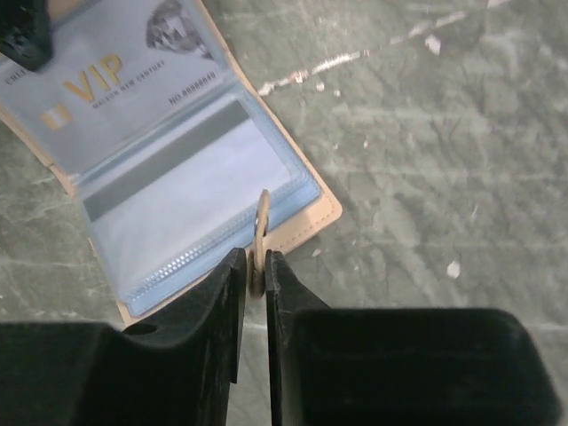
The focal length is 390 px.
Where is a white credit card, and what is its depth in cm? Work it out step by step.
Pixel: (131, 68)
Edge pixels: (24, 126), (191, 21)
Size in the image = sqrt((191 - 24)^2 + (126 - 21)^2) = 197 px
Physical size ≈ 8.9 cm
Distance = focal length * physical size / size in the image = 390 * 8.9 / 197 = 17.6 cm
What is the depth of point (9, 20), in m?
0.142
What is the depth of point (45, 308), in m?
0.189
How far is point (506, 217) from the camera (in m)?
0.190
